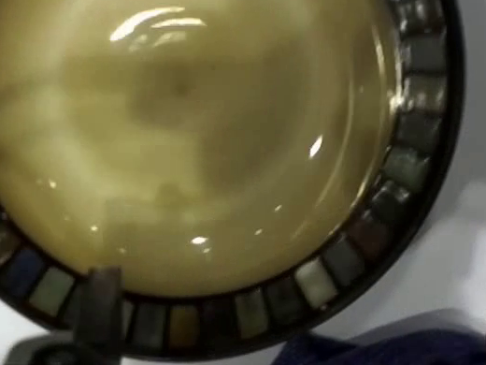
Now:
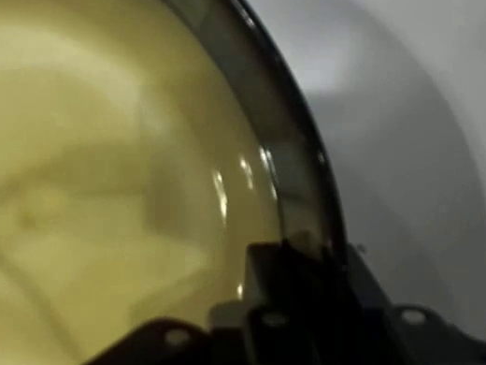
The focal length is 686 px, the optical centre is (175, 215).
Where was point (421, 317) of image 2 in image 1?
on the gripper
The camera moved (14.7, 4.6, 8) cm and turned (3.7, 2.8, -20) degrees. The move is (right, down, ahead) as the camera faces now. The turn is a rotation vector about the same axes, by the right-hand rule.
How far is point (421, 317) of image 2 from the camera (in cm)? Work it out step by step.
Match in image 1: it moves with the camera, so can't triangulate
Estimated depth ≈ 12.8 cm
